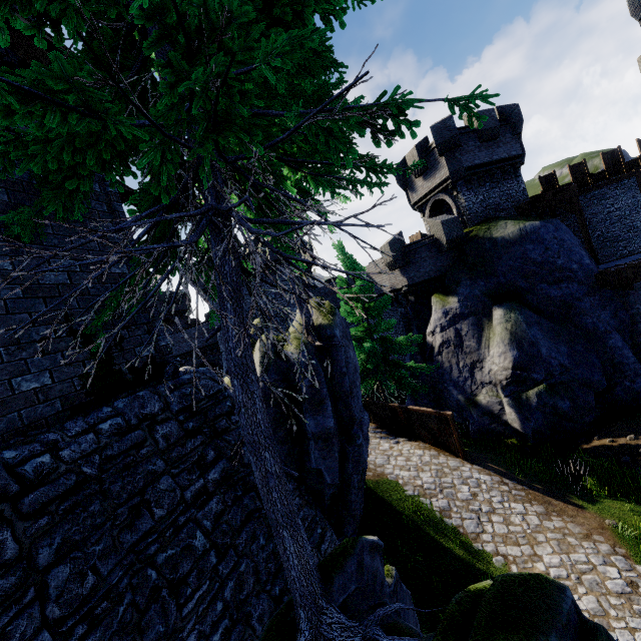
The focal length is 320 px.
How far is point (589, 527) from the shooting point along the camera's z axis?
912 cm

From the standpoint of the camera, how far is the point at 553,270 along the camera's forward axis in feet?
55.3

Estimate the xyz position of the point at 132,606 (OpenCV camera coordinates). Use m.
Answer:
(-2.14, 3.25, 3.65)

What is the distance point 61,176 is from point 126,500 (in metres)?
4.03

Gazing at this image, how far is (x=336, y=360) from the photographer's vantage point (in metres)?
7.46

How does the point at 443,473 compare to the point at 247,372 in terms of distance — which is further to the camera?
the point at 443,473

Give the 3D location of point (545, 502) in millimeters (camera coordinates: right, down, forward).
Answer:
(7224, 5840, 10297)

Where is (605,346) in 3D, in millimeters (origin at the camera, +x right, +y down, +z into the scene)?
(13621, 1221, 15320)

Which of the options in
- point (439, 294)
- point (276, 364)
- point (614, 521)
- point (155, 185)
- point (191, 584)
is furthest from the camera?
point (439, 294)

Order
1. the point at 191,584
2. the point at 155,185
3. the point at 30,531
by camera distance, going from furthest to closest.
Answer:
the point at 191,584
the point at 30,531
the point at 155,185

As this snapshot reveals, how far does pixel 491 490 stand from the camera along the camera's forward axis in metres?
11.0

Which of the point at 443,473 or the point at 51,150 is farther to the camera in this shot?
the point at 443,473

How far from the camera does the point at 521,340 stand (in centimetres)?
1553

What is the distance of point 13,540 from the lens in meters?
2.98

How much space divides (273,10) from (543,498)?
45.3ft

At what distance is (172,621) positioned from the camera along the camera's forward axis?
3873 mm

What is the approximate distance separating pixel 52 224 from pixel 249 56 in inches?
150

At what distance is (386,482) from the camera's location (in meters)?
12.0

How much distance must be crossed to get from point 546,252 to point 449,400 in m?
9.53

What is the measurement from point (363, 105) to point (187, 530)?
554 centimetres

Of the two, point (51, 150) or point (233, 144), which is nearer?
point (51, 150)

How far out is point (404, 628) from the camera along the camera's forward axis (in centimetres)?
361

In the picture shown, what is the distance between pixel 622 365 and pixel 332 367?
51.8 feet
